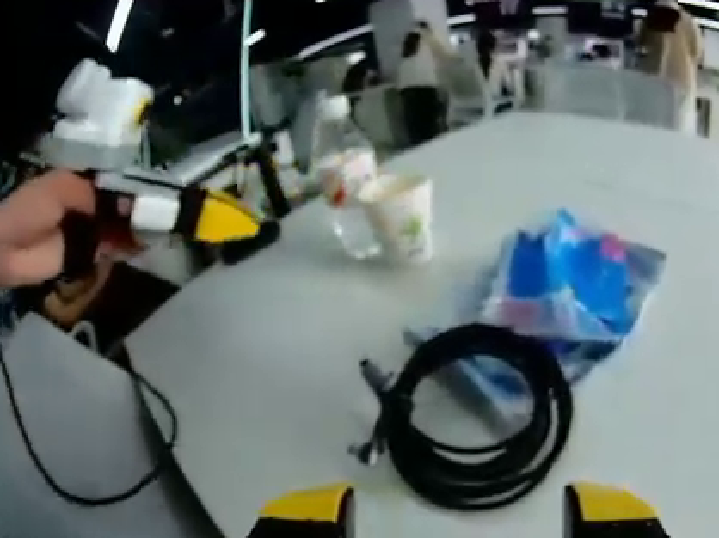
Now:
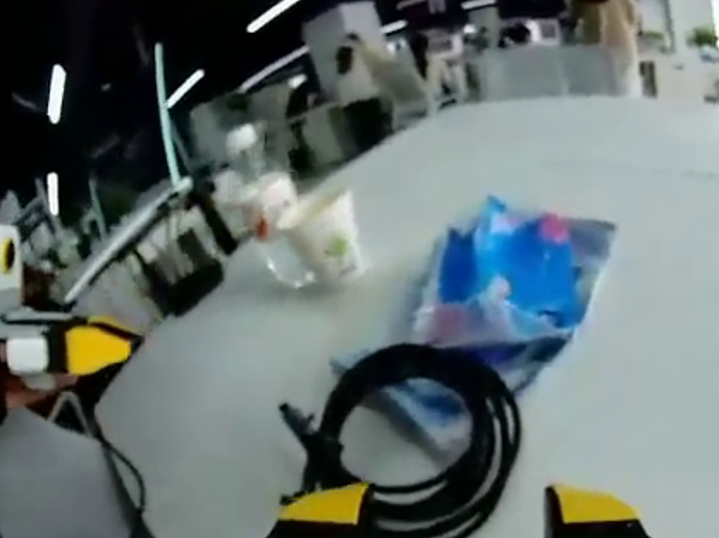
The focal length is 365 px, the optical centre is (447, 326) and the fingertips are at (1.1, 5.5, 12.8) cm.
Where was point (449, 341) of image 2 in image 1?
[522, 330]
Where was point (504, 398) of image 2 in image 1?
[563, 386]
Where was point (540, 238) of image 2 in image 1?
[601, 254]
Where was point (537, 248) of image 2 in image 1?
[597, 263]
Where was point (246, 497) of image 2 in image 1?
[302, 443]
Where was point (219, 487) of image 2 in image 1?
[269, 432]
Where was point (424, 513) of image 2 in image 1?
[482, 474]
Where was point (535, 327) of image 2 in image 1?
[594, 330]
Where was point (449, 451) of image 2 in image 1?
[511, 423]
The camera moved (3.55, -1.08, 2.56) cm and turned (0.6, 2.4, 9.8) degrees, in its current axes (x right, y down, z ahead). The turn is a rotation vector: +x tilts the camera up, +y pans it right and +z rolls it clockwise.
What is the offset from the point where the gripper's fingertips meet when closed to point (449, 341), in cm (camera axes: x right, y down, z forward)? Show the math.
Match in image 1: (522, 330)
Lens distortion: small
Without the rotation = (522, 330) rotated by (-0.6, -2.4, -9.8) degrees = (506, 322)
Parallax in x = 506 - 449 = 57 px
Pixels from centre = 506 - 447 = 59 px
Depth = (focal length * move right - pixels from centre * move ahead) / parallax = (365 * 3.55 - 59 * 2.56) / 57 = (1295.75 - 151.04) / 57 = 1144.71 / 57 = 20.1 cm
Right of the camera = (x - centre x) * depth / focal length = (449 - 447) * 20.1 / 365 = 0.1 cm
Down from the camera = (y - centre y) * depth / focal length = (341 - 326) * 20.1 / 365 = 0.8 cm
Offset = (right, down, depth) - fingertips = (0.1, 0.8, 20.1) - (1.1, 5.5, 12.8) = (-1.0, -4.7, 7.3) cm
Between the fingers? no
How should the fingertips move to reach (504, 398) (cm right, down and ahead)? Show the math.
Match in image 1: (563, 386)
Lens distortion: too large to triangulate
Depth: about 18.1 cm
Right of the camera = (x - centre x) * depth / focal length = (504 - 447) * 18.1 / 365 = 2.8 cm
Down from the camera = (y - centre y) * depth / focal length = (398 - 326) * 18.1 / 365 = 3.6 cm
Offset = (right, down, depth) - fingertips = (2.8, 3.6, 18.1) - (1.1, 5.5, 12.8) = (1.7, -1.9, 5.3) cm
Between the fingers? no
